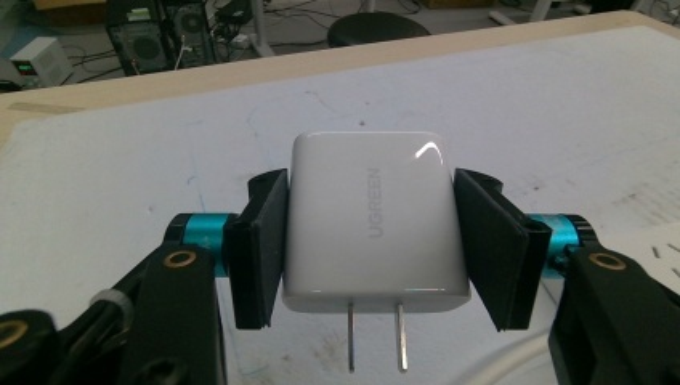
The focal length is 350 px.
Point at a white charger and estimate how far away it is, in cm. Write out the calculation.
Position in the image: (374, 244)
Opposite edges: (287, 251), (461, 251)
Size in the image = 461 - 287 = 174 px
Actual size ≈ 3.9 cm
Distance = focal length * actual size / size in the image = 350 * 3.9 / 174 = 7.8 cm
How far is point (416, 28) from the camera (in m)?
1.035
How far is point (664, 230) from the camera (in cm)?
20.7
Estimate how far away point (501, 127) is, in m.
0.320
